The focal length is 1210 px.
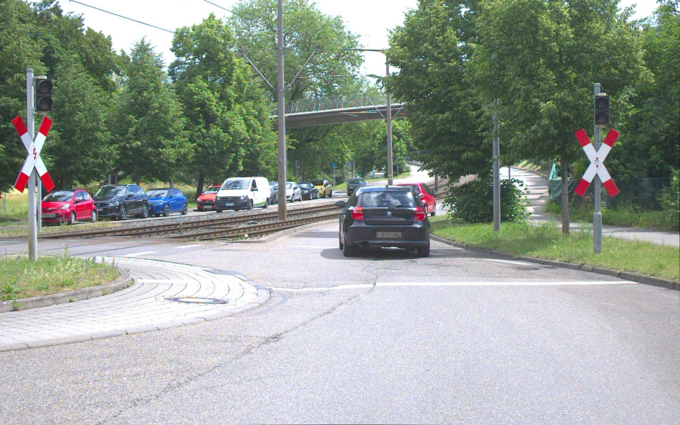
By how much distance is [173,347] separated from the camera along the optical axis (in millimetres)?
11166

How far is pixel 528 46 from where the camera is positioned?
25395 millimetres

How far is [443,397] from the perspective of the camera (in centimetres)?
876

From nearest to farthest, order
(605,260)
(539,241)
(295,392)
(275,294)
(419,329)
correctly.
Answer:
(295,392) → (419,329) → (275,294) → (605,260) → (539,241)

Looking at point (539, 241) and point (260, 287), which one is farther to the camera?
point (539, 241)

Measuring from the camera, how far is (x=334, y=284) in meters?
18.8

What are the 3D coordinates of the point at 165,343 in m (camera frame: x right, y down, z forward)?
(-1.64, 1.27, 11.52)

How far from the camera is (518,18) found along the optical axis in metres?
25.5

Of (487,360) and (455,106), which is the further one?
(455,106)

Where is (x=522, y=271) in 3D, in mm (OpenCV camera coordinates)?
(3218, 1096, 21157)

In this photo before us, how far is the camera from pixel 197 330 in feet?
41.3

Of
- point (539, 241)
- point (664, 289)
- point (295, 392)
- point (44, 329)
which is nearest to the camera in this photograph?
point (295, 392)

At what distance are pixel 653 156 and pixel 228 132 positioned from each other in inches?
1670

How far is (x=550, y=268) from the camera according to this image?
21834 mm

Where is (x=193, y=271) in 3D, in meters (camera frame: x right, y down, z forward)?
(-2.34, 1.02, 19.71)

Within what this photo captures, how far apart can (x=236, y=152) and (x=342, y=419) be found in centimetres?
7110

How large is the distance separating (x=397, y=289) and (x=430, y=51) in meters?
18.7

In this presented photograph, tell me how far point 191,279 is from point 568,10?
37.1ft

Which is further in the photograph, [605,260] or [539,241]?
[539,241]

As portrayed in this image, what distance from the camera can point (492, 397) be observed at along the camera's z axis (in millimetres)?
8867

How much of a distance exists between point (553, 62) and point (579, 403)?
20.1m

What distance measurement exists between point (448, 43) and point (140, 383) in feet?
86.2

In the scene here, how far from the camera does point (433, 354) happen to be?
35.9ft
